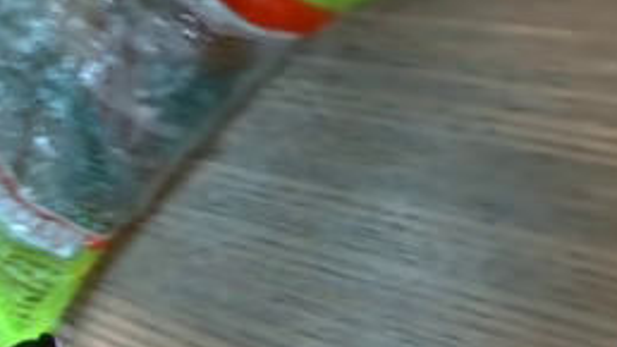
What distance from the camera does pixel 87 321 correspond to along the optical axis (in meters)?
0.202

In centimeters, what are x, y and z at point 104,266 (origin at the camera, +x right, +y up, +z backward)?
(-4.8, -2.2, -18.7)

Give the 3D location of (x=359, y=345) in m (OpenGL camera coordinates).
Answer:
(0.010, -0.033, -0.154)

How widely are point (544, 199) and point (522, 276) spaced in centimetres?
1.5

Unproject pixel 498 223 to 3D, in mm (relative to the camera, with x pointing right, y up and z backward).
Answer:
(31, -8, -125)

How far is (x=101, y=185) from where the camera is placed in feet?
0.473

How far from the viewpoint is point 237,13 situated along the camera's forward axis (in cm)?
10.7

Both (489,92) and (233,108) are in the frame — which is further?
(233,108)

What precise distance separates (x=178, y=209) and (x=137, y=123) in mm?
38

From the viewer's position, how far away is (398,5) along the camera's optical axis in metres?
0.116

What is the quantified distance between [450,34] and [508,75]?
10mm

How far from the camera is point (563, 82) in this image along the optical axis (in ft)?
0.356

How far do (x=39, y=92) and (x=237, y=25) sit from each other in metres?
0.045

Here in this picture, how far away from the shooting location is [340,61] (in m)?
0.126

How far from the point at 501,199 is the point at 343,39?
0.117 ft

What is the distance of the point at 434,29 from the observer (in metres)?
0.115

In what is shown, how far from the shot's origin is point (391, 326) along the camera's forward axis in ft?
0.484

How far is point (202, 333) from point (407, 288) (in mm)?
58

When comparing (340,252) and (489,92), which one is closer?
(489,92)

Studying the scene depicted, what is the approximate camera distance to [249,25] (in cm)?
10.8
